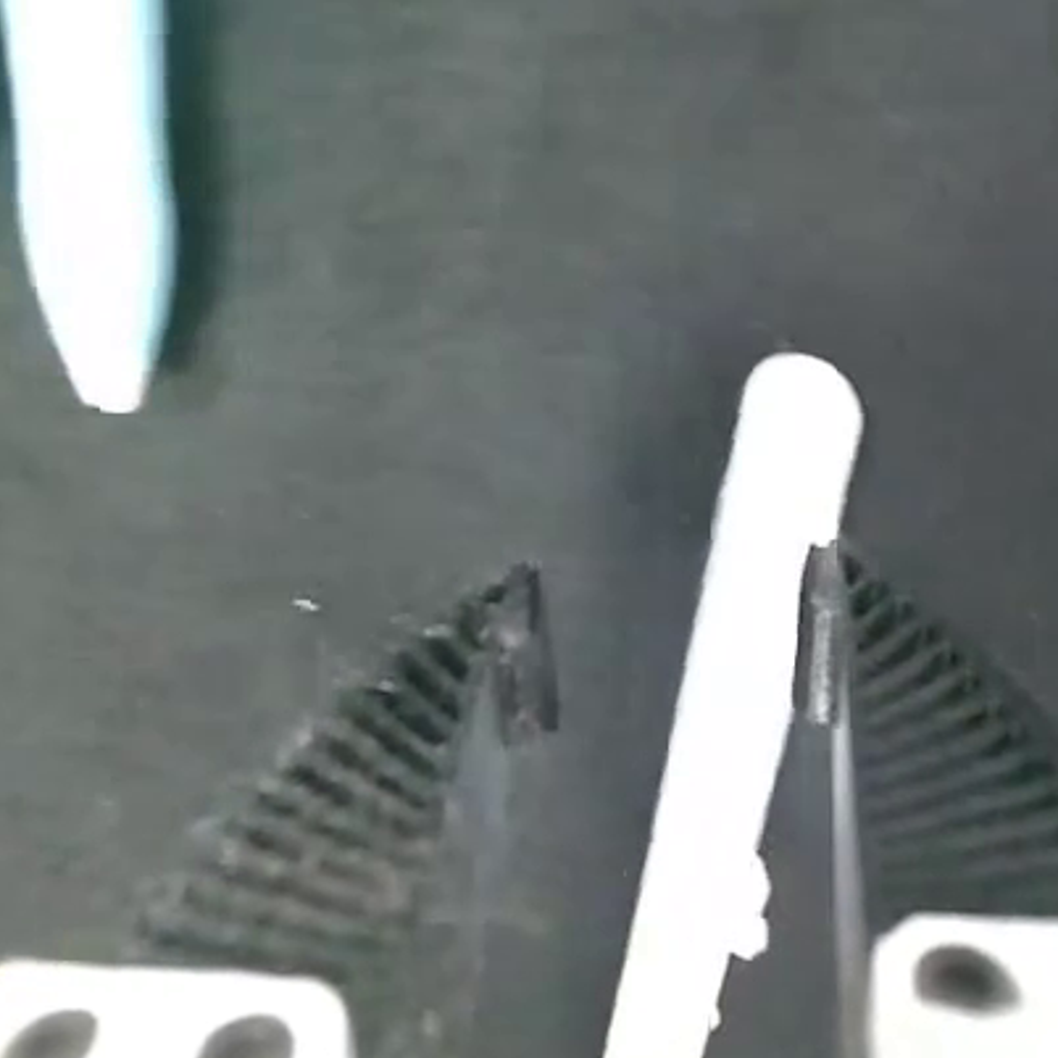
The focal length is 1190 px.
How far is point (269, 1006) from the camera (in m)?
0.074
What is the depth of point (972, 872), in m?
0.087
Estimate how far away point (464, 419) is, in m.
0.132
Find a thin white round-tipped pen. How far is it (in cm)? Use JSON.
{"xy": [801, 414], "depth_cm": 13.3}
